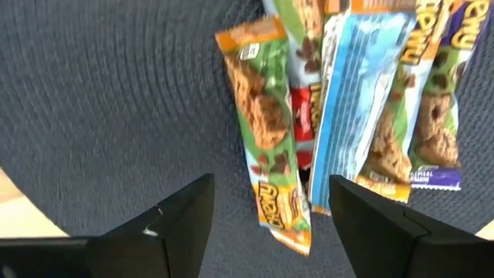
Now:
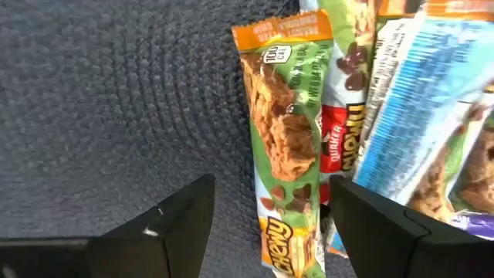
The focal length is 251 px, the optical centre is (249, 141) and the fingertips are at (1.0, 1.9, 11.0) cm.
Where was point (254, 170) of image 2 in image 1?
[243, 144]
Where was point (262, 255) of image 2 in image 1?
[259, 217]
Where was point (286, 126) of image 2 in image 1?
[262, 105]
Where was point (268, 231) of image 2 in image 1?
[260, 193]
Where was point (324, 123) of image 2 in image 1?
[294, 101]
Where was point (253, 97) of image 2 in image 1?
[236, 87]
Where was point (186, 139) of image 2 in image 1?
[189, 125]
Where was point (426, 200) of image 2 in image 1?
[386, 157]
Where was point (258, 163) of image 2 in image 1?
[245, 137]
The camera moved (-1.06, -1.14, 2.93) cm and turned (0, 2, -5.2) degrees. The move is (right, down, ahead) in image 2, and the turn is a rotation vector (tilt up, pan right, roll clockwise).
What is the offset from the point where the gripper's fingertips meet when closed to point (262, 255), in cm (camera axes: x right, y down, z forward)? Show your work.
Same point in image 1: (259, 217)
Lens distortion: small
Corrected for the turn = (259, 217) rotated by (0, -2, 5.2) degrees = (243, 217)
Disparity in y = 217 - 255 = -38 px
Pixels from centre = 217 - 141 = 76 px
Depth = (focal length * move down - pixels from centre * move ahead) / disparity = (251 * (-1.14) - 76 * 2.93) / (-38) = (-286.14 - 222.68) / (-38) = -508.82 / (-38) = 13.4 cm
Right of the camera = (x - centre x) * depth / focal length = (262 - 249) * 13.4 / 251 = 0.7 cm
Down from the camera = (y - centre y) * depth / focal length = (255 - 141) * 13.4 / 251 = 6.1 cm
From the fingertips = (right, down, depth) - fingertips = (0.7, 6.1, 13.4) - (1.0, 1.9, 11.0) = (-0.3, 4.2, 2.4) cm
Between the fingers? no
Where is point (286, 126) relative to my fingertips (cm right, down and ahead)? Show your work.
Same point in image 1: (262, 105)
Lens distortion: small
Corrected for the turn = (262, 105) rotated by (0, -2, 5.2) degrees = (256, 106)
Disparity in x = 256 - 286 = -30 px
Pixels from centre = 256 - 249 = 7 px
Depth = (focal length * move right - pixels from centre * move ahead) / disparity = (251 * (-1.06) - 7 * 2.93) / (-30) = (-266.06 - 20.51) / (-30) = -286.57 / (-30) = 9.6 cm
Right of the camera = (x - centre x) * depth / focal length = (286 - 249) * 9.6 / 251 = 1.4 cm
Down from the camera = (y - centre y) * depth / focal length = (126 - 141) * 9.6 / 251 = -0.6 cm
From the fingertips = (right, down, depth) - fingertips = (1.4, -0.6, 9.6) - (1.0, 1.9, 11.0) = (0.4, -2.5, -1.4) cm
Between the fingers? no
